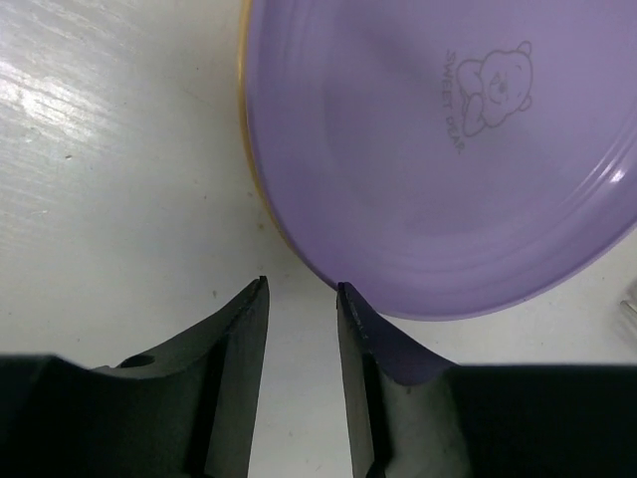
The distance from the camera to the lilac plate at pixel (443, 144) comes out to 161 millimeters.
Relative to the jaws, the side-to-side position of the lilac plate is 58 millimeters right.
